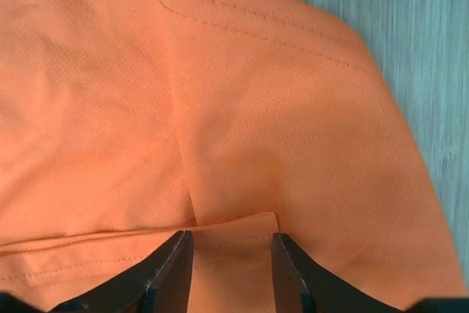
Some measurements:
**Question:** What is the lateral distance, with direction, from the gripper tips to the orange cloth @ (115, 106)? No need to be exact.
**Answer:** Best guess: 47 millimetres to the left.

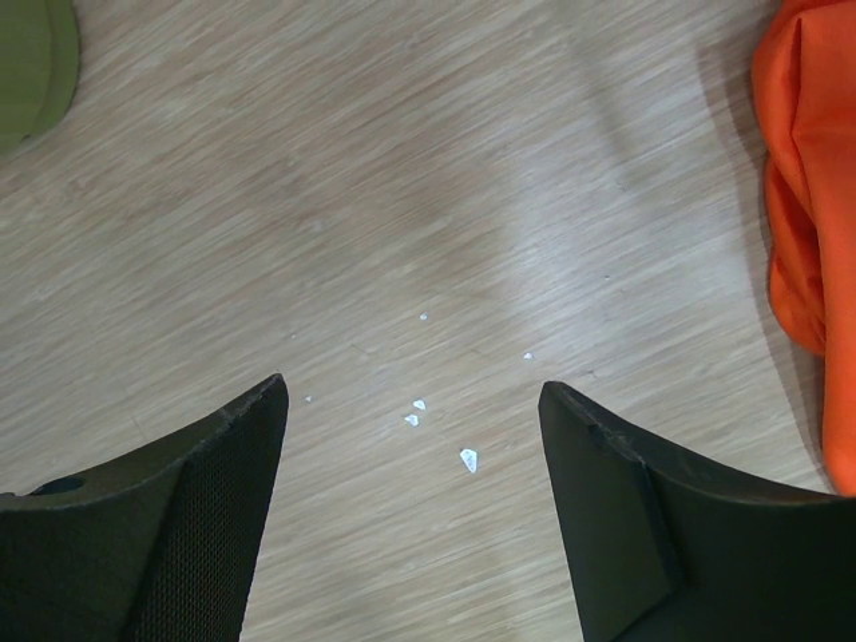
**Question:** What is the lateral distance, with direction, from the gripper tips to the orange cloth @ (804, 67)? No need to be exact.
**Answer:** Best guess: 152 millimetres to the right.

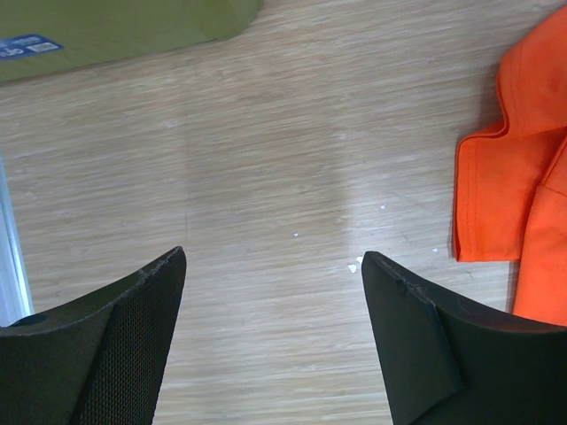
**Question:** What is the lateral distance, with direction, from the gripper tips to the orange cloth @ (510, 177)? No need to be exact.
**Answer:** Best guess: 197 millimetres to the right.

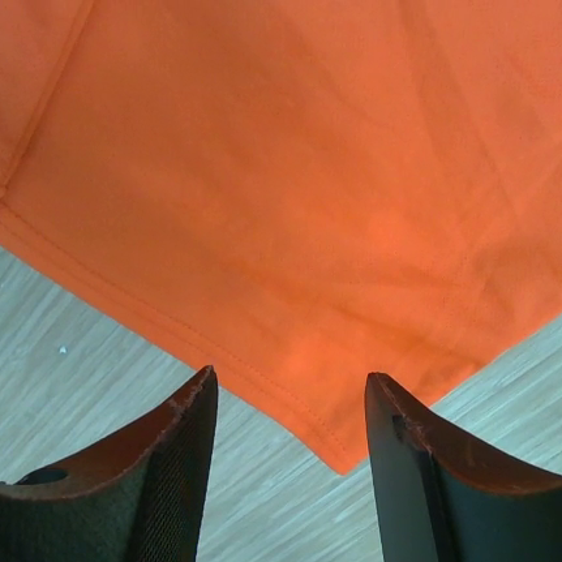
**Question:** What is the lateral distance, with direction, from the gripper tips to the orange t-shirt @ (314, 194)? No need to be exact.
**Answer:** Best guess: 7 millimetres to the right.

